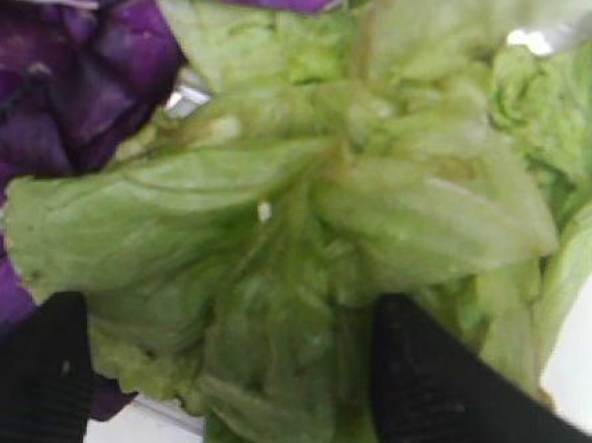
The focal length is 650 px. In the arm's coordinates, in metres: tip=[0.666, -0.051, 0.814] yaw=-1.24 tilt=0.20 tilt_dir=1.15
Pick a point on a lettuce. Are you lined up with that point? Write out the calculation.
Lettuce: at (336, 212)
Going straight down, the gripper lands at: (231, 345)
Gap right in the picture: about 0.018 m
Gap up in the picture: about 0.025 m
Picture right, in the arm's axes = (cos(yaw), sin(yaw)) = (cos(-1.24), sin(-1.24)) = (0.325, -0.946)
Picture up, in the arm's axes = (-sin(yaw), cos(yaw)) = (0.946, 0.325)
Move = gap right * picture right + gap up * picture up = 0.018 * (0.325, -0.946) + 0.025 * (0.946, 0.325) = (0.030, -0.009) m
Target = tip + move = (0.666, -0.051) + (0.030, -0.009) = (0.696, -0.060) m
Length of the move = sqrt(0.030^2 + (-0.009)^2) = 0.031 m
Lined up (within 0.02 m)? 0.031 >= 0.02, so no
